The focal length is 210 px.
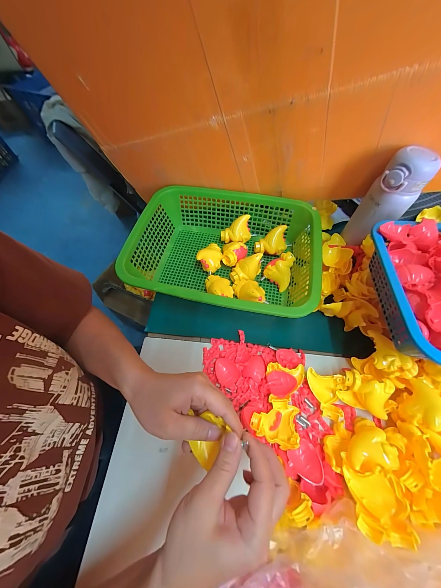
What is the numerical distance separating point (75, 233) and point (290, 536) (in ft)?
6.56

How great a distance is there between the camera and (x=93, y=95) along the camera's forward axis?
0.34 meters

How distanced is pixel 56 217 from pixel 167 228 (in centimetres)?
173.6

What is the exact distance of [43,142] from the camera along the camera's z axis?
1.86 metres

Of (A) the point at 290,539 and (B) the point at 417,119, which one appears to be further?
(B) the point at 417,119

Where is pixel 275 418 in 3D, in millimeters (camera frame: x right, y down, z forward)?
(83, 188, 324)

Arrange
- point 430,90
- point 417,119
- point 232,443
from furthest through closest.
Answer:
point 417,119, point 430,90, point 232,443

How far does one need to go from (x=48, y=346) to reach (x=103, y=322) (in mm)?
91

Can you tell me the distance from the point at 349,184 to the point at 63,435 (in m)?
0.59

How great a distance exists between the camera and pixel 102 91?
0.33 meters

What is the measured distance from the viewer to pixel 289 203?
446 mm

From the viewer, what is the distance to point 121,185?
2.874 feet

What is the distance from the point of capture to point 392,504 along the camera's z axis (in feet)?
0.81

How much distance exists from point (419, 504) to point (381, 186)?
0.42 metres

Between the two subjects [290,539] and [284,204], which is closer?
[290,539]

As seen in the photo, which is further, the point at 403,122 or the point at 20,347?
the point at 403,122

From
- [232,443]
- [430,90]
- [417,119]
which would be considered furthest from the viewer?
[417,119]

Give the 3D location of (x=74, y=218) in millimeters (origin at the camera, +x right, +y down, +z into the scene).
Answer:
(-1140, -586, 1677)

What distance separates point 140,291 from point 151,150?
67.4cm

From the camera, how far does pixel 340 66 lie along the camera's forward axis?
0.33m

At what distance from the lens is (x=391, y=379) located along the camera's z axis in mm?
319

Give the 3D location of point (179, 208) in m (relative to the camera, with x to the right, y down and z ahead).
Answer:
(-0.094, -0.197, 0.499)

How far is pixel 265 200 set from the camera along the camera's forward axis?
0.45 metres
